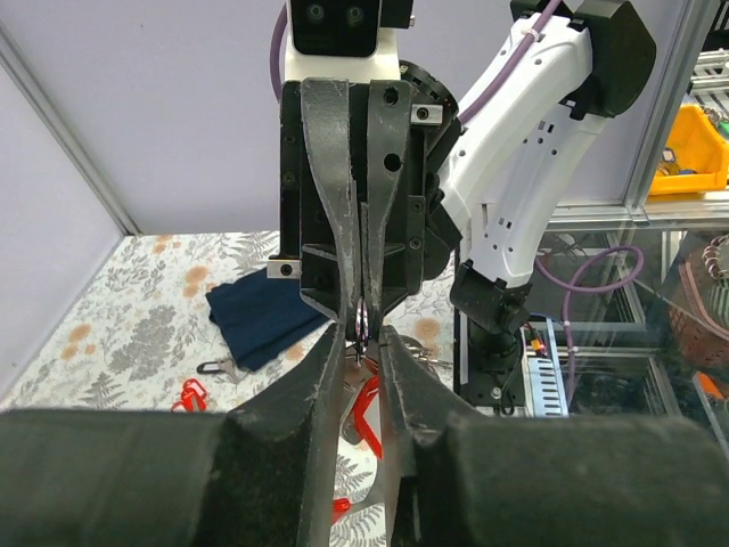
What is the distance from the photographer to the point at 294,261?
22.2cm

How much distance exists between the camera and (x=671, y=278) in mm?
654

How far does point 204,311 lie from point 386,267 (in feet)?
2.05

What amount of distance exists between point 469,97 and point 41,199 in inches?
31.69

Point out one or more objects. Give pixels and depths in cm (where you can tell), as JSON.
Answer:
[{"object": "keyring", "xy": [362, 325]}, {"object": "navy cloth", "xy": [260, 320], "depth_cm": 69.7}]

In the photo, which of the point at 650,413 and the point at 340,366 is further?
the point at 650,413

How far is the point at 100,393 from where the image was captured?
0.68m

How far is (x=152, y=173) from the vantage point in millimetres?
887

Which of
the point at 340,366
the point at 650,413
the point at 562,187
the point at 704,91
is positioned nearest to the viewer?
the point at 340,366

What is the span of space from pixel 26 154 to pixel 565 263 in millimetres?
946

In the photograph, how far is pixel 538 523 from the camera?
30 millimetres

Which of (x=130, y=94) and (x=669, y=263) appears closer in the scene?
(x=669, y=263)

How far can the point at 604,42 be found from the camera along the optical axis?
337 mm

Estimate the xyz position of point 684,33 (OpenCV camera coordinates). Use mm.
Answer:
(411, -319, 569)

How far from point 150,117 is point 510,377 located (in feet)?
2.46

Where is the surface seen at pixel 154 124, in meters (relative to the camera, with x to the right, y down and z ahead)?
(-0.391, -0.284, 0.806)

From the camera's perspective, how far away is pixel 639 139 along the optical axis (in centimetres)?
69.6

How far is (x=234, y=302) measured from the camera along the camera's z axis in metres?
0.71
